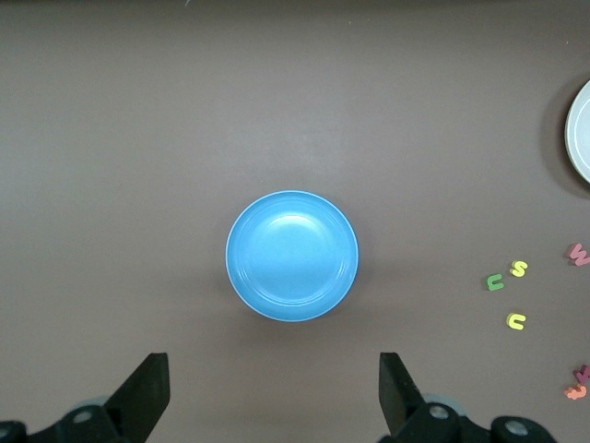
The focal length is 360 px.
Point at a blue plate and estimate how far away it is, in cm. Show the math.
Position in the image: (290, 255)
Endpoints: (225, 256), (359, 256)
Apparent span = 359 - 225 = 134 px
True span ≈ 19.9 cm
Depth = focal length × true span / apparent span = 360 × 19.9 / 134 = 53.5 cm
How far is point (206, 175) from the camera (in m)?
0.548
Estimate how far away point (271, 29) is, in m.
0.533
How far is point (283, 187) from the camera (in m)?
0.549
